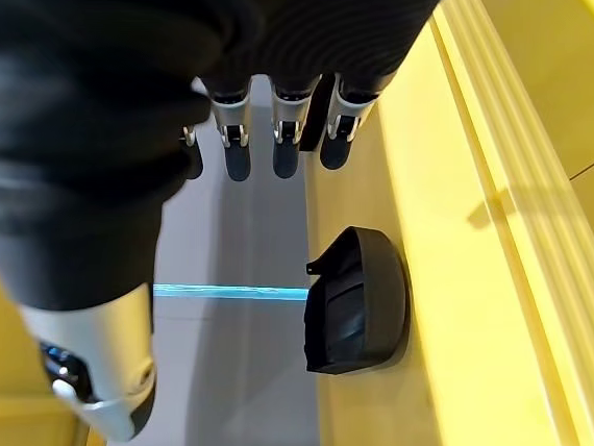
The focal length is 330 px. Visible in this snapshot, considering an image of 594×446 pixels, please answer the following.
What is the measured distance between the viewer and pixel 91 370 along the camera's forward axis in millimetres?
75

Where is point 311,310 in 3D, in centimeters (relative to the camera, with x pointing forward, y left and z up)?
(44.6, -1.9, -11.8)

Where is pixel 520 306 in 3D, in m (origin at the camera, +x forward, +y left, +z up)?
(0.184, -0.118, -0.045)

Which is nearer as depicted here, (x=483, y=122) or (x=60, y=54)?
(x=60, y=54)

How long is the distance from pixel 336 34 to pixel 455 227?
7.89 inches

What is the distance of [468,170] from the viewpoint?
23.1 cm

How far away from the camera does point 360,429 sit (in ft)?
1.231

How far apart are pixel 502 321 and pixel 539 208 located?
6.5 cm

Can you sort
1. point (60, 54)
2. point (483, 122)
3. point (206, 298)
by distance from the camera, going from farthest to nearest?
point (206, 298), point (483, 122), point (60, 54)

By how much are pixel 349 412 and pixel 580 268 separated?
0.320 meters

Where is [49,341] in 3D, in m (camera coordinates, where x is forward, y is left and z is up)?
(0.069, 0.055, -0.026)

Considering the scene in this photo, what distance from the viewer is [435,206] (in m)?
0.267

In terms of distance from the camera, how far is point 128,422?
0.288 ft

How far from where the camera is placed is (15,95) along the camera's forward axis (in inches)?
1.71

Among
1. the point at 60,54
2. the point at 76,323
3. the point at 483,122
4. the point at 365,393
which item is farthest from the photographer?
the point at 365,393

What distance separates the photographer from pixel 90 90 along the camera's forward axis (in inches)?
1.80

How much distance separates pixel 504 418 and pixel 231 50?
228 millimetres

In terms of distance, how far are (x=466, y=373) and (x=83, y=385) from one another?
224 mm

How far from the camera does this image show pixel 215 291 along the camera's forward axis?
0.825 meters

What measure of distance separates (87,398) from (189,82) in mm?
80

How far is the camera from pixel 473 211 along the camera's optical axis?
0.732 ft

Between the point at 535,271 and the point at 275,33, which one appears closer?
the point at 275,33

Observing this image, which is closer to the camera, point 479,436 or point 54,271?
point 54,271
